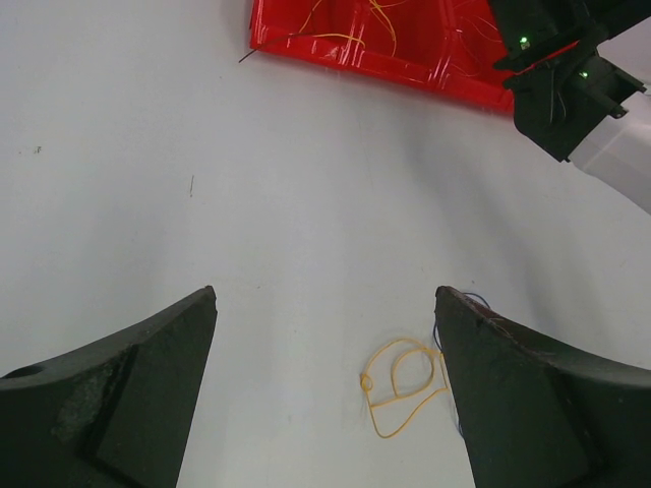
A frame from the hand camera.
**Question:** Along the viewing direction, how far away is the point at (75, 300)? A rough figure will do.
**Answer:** The point at (75, 300) sits about 329 mm away.

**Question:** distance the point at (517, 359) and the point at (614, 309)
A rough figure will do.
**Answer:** The distance is about 573 mm.

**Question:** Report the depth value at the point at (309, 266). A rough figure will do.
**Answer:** 411 mm or so.

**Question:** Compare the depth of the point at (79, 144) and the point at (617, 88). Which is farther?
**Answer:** I'd go with the point at (79, 144).

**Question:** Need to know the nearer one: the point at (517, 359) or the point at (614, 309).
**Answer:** The closer one is the point at (517, 359).

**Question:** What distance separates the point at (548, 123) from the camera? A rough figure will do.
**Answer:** Maybe 319 mm.

